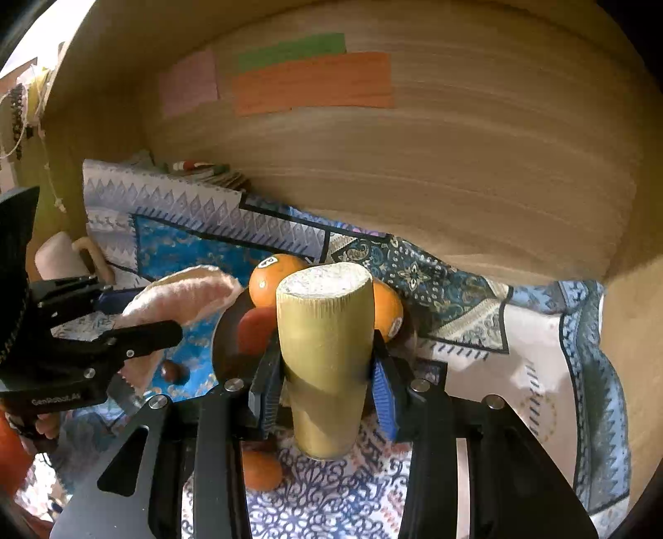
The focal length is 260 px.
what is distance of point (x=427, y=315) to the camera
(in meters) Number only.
0.272
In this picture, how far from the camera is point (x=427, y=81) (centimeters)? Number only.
17.9
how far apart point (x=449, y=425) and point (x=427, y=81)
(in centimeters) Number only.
26.7
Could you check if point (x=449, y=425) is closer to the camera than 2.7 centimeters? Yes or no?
No
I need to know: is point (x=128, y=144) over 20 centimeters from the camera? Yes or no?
Yes
